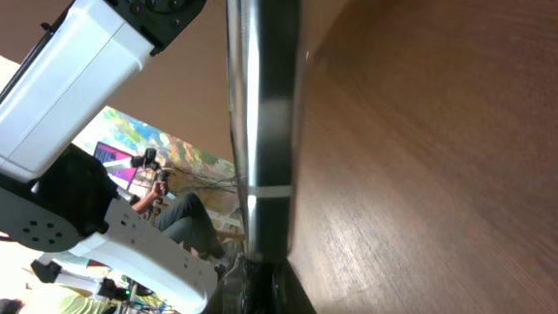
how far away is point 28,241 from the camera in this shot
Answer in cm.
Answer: 28.6 centimeters.
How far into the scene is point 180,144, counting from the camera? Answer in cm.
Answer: 259.4 centimeters.
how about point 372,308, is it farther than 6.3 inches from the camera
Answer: Yep.
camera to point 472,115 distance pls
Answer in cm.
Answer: 38.7 centimeters.
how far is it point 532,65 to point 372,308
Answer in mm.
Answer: 334 millimeters.
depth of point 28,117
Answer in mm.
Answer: 231 millimeters.
